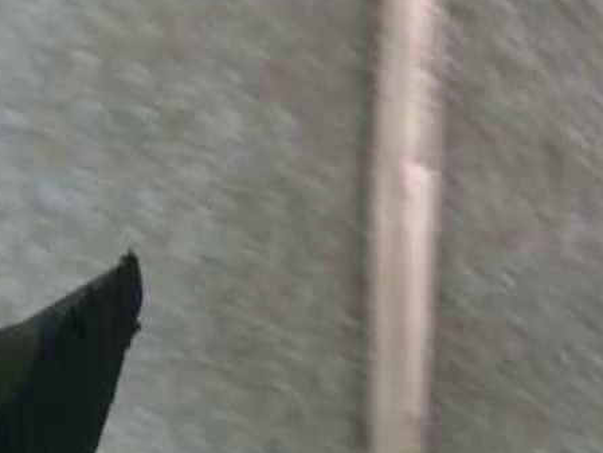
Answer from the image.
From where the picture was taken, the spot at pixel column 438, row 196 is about 0.17 metres away.
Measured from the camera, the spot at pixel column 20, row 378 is 0.09 metres away.
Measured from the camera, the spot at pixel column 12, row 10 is 0.22 metres away.
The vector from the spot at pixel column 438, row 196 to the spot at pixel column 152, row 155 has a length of 0.09 metres.
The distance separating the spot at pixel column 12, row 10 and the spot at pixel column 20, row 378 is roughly 0.16 metres.
